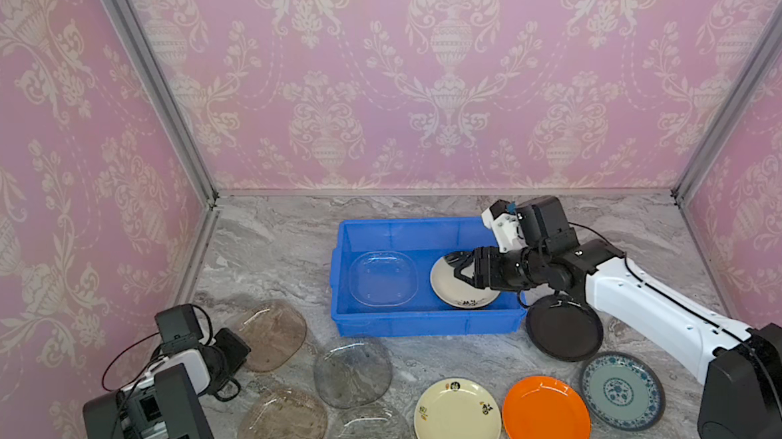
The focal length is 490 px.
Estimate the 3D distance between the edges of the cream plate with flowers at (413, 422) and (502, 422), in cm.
15.6
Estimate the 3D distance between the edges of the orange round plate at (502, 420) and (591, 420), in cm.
15.5
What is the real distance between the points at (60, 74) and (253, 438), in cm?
66.9
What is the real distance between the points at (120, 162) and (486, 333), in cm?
77.0
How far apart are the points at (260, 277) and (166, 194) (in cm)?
27.8
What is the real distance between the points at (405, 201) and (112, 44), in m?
0.670
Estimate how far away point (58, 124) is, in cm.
77.3
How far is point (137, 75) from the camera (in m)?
0.981
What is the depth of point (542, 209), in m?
0.685
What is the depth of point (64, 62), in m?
0.782
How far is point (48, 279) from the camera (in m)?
0.748
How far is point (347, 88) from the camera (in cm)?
104.7
